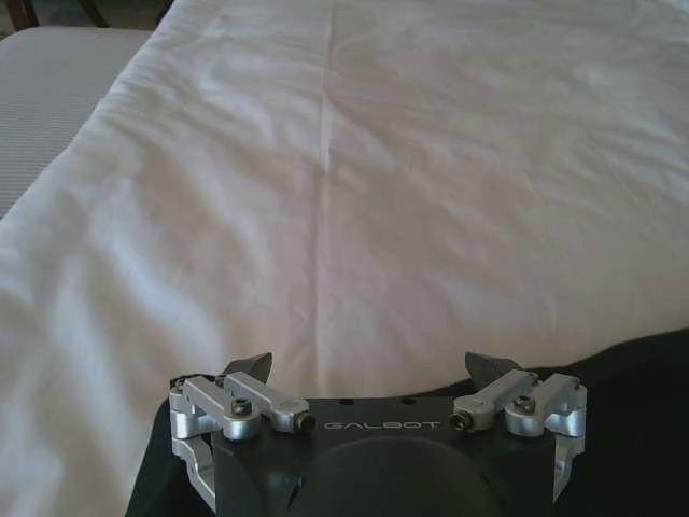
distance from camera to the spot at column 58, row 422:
9.9 inches
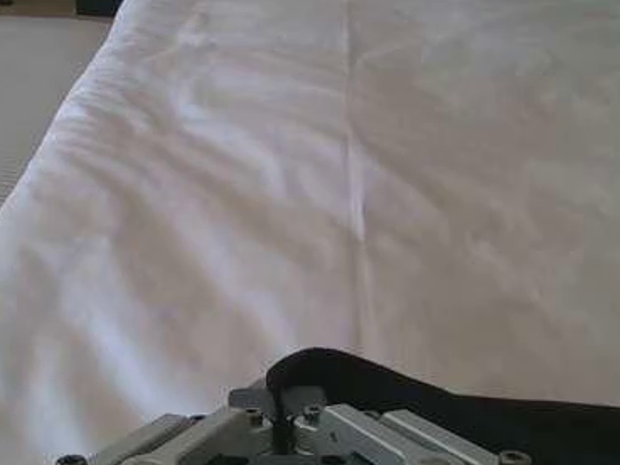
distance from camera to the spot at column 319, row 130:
24.6 inches
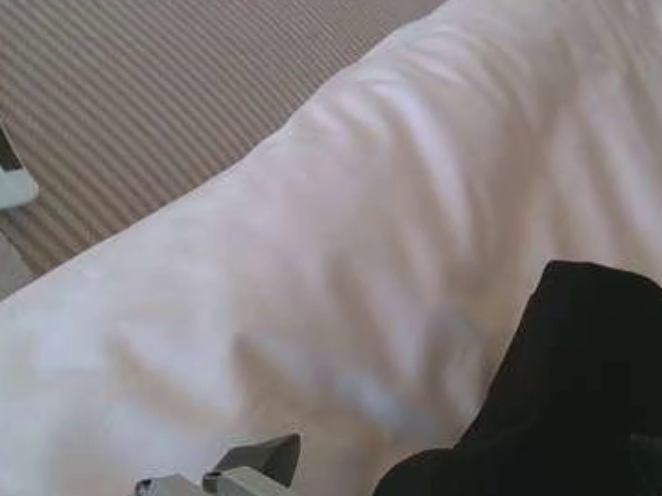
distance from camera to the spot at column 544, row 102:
17.8 inches
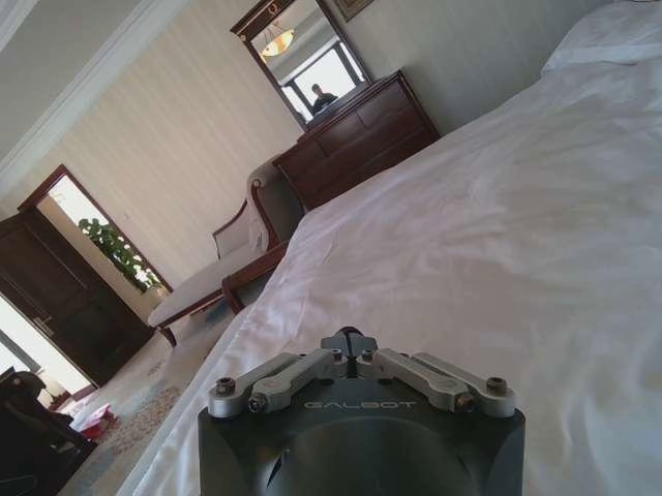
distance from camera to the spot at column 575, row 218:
20.9 inches
